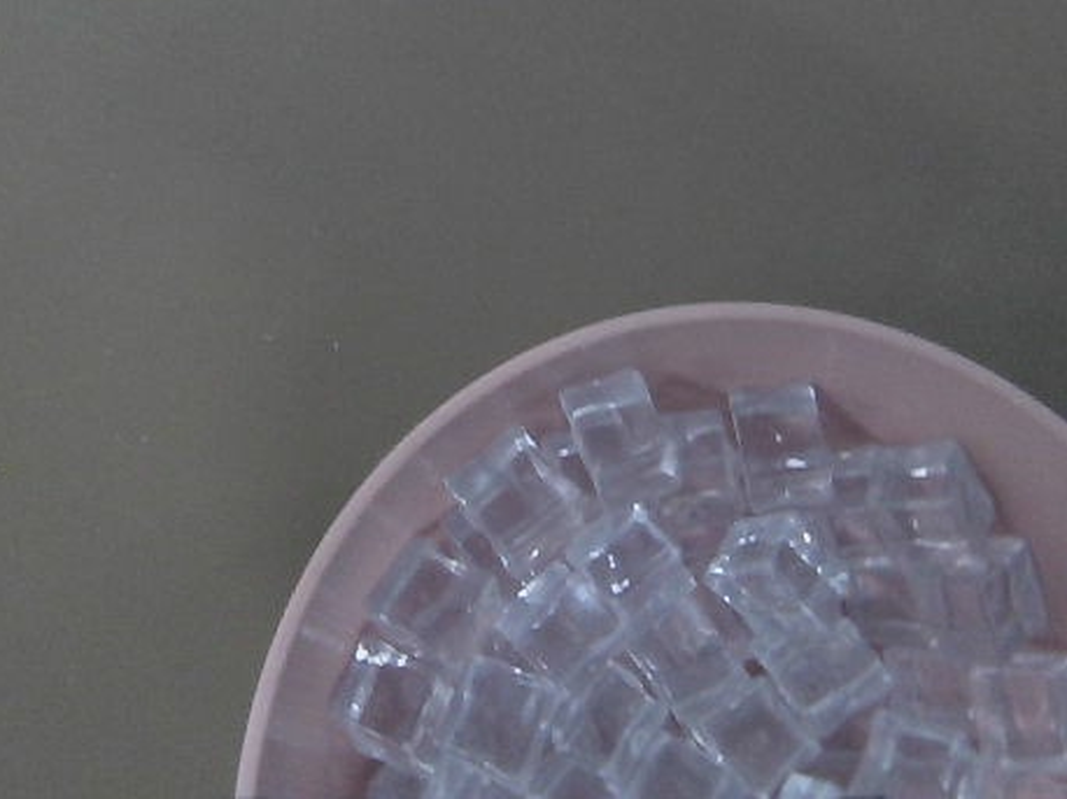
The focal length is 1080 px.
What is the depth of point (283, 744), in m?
0.203
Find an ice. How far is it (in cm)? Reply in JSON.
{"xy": [776, 420], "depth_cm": 25.4}
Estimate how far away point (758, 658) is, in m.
0.254
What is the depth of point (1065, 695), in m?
0.243
